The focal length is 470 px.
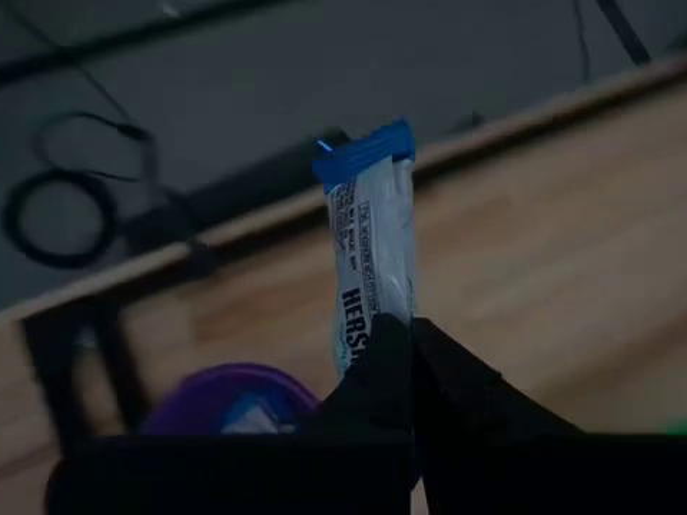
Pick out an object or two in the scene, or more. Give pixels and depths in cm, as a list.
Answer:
- purple bucket [228, 404]: 40.4 cm
- blue-and-white candy bar [372, 245]: 10.6 cm

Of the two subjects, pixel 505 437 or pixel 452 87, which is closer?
pixel 505 437

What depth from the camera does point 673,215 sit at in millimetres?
517

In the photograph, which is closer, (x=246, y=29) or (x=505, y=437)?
(x=505, y=437)

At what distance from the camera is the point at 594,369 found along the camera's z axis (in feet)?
1.541

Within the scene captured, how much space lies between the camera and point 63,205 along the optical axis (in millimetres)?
1384

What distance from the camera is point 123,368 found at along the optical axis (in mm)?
448

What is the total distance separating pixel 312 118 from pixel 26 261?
92.1 cm

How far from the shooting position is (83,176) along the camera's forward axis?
4.619 ft

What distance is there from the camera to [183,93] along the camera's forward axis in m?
1.488

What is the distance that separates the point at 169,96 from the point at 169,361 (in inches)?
49.15

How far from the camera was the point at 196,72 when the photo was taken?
4.948 feet

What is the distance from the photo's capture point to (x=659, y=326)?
0.483 meters

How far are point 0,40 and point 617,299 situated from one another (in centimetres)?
185.5

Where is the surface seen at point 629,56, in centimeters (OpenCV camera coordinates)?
(101.6, -71.7, 158.0)

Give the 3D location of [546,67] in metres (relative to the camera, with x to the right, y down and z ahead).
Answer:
(0.705, -0.661, 1.569)

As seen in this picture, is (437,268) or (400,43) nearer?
(437,268)

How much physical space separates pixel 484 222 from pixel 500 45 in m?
1.345
